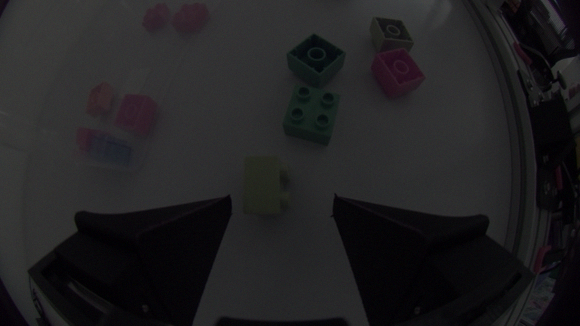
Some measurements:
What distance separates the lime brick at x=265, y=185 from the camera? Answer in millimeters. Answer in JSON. {"result_mm": 106}
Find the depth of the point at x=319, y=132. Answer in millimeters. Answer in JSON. {"result_mm": 123}
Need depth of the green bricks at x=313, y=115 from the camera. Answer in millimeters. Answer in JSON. {"result_mm": 126}
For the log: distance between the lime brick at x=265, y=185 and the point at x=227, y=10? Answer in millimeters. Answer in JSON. {"result_mm": 207}
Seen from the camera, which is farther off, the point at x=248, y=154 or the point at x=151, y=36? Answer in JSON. {"result": "point at x=151, y=36"}
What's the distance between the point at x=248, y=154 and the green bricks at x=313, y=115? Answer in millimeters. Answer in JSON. {"result_mm": 52}
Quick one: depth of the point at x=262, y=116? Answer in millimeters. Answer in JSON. {"result_mm": 150}
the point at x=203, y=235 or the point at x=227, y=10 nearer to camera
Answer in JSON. {"result": "point at x=203, y=235"}
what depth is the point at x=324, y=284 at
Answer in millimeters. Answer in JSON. {"result_mm": 113}
